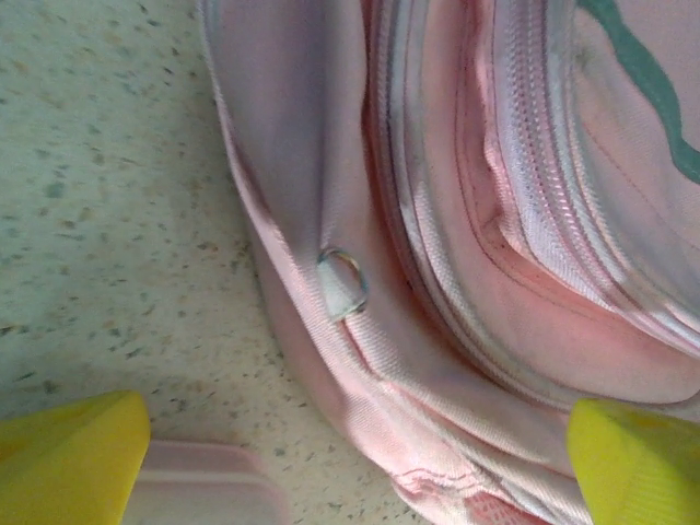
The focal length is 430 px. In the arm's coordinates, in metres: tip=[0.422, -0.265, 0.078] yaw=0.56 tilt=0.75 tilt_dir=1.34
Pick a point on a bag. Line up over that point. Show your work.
Bag: at (423, 210)
Where the gripper would land: (255, 365)
Gap right in the picture: about 0.013 m
Gap up in the picture: about 0.046 m
Picture right, in the arm's axes = (cos(yaw), sin(yaw)) = (cos(0.56), sin(0.56)) = (0.847, 0.531)
Picture up, in the arm's axes = (-sin(yaw), cos(yaw)) = (-0.531, 0.847)
Move = gap right * picture right + gap up * picture up = 0.013 * (0.847, 0.531) + 0.046 * (-0.531, 0.847) = (-0.013, 0.046) m
Goal = tip + move = (0.422, -0.265) + (-0.013, 0.046) = (0.409, -0.219) m
Distance to move = sqrt((-0.013)^2 + 0.046^2) = 0.048 m
Already lined up (within 0.02 m)? 0.048 >= 0.02, so no
